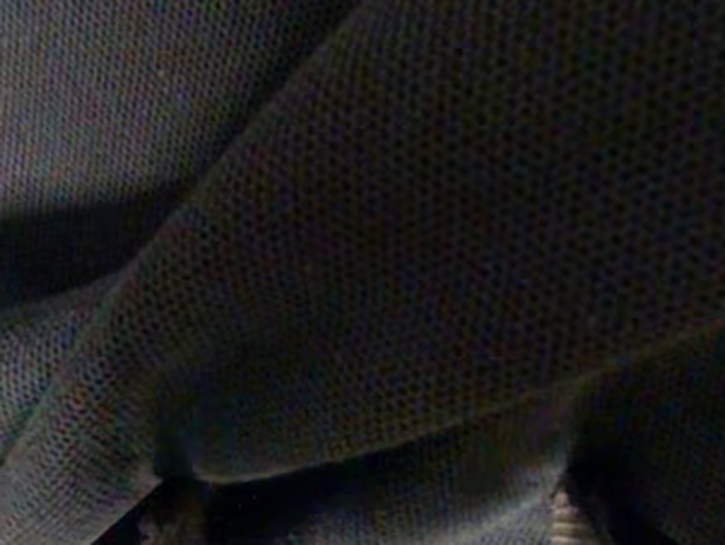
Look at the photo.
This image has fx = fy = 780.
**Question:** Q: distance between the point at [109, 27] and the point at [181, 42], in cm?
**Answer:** 0.8 centimetres

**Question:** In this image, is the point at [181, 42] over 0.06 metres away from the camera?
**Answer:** yep

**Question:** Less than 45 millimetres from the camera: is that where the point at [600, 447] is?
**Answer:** nope

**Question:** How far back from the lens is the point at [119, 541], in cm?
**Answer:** 7.5 centimetres

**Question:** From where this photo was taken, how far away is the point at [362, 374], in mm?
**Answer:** 73 millimetres

